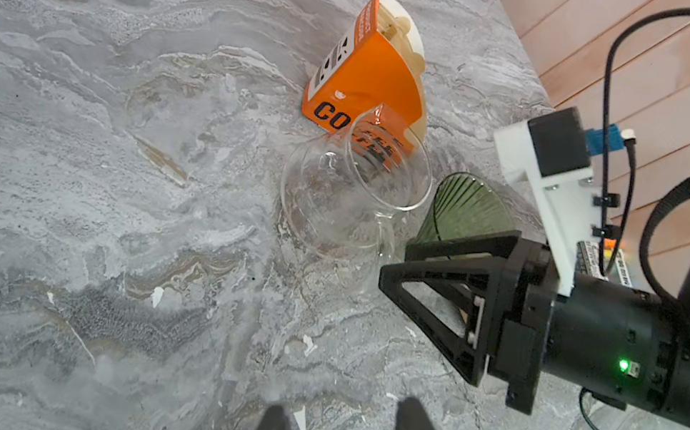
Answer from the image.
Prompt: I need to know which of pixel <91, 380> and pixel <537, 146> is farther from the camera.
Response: pixel <91, 380>

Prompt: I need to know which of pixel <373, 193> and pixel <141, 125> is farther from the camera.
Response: pixel <373, 193>

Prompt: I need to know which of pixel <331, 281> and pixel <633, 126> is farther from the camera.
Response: pixel <633, 126>

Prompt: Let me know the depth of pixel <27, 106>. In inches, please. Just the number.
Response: 12.8

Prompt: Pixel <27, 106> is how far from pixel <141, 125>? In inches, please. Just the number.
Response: 2.9

